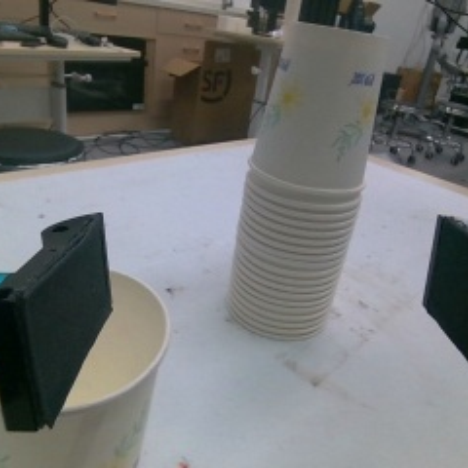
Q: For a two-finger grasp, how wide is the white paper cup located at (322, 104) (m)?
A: 0.057 m
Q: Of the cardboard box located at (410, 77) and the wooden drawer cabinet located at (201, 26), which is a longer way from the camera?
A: the cardboard box
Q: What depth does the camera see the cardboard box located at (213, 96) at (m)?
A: 2.660 m
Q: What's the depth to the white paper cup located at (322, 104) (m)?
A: 0.214 m
